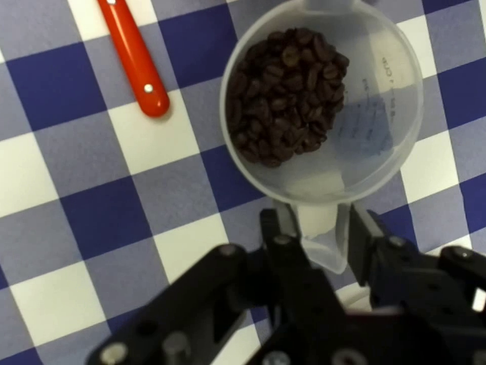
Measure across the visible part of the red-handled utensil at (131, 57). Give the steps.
True size: about 1.7 cm
Edges: (120, 62), (148, 50)
Apparent size = sqrt((148 - 120)^2 + (62 - 50)^2) = 30 px
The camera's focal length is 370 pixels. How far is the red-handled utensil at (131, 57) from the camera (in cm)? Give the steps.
Depth = focal length * true size / apparent size = 370 * 1.7 / 30 = 21.0 cm
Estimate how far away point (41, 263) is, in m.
0.226
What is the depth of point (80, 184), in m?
0.225
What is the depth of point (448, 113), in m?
0.267
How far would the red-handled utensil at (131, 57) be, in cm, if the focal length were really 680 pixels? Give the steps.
Depth = focal length * true size / apparent size = 680 * 1.7 / 30 = 38.5 cm
